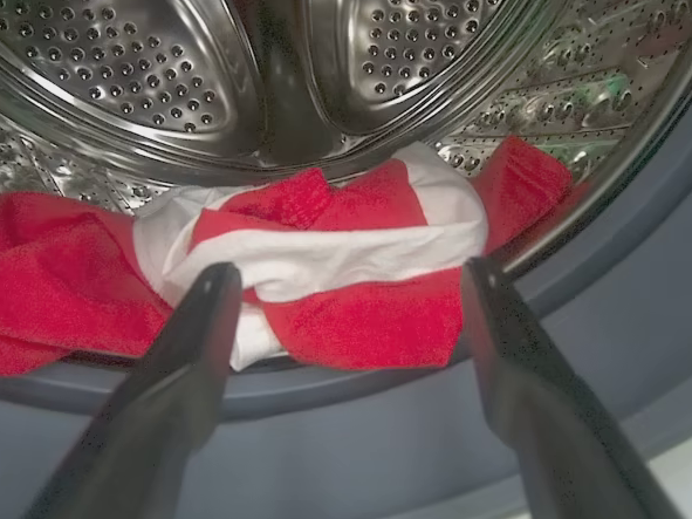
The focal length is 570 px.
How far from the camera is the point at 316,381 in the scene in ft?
0.709

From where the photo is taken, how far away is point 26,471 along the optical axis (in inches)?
7.42

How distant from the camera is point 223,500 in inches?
7.76

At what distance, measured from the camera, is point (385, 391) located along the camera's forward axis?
208 millimetres

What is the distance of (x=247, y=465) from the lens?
0.667 feet

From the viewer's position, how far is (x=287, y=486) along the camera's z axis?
0.647 ft

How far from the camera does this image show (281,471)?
0.200 meters
